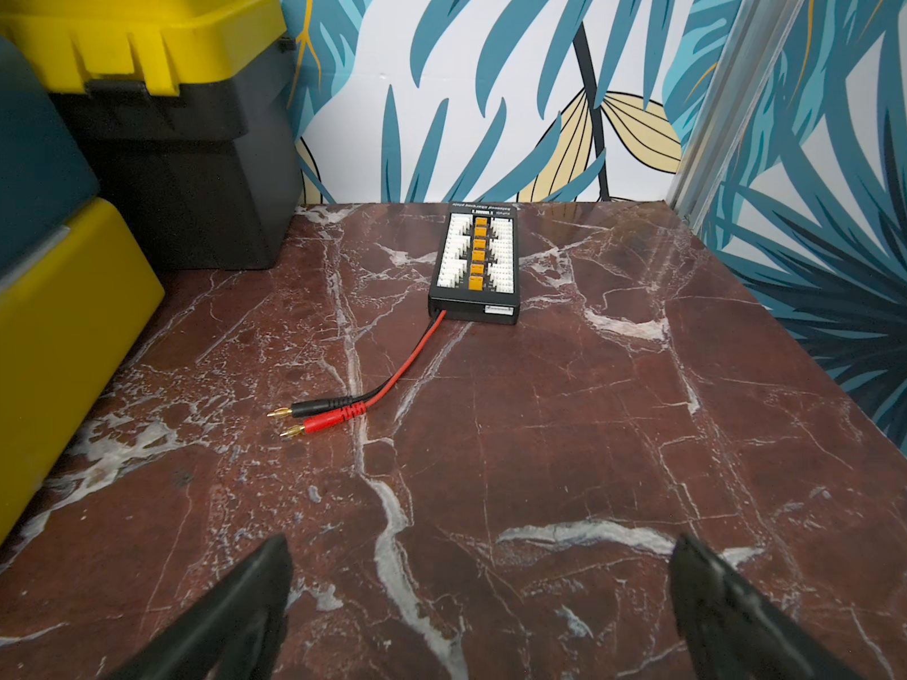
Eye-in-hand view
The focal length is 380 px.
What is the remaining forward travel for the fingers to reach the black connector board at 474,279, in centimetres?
21.6

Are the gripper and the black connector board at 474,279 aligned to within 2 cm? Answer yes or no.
Yes.

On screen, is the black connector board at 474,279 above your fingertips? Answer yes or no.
Yes.

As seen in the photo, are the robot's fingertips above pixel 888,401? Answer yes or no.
No.

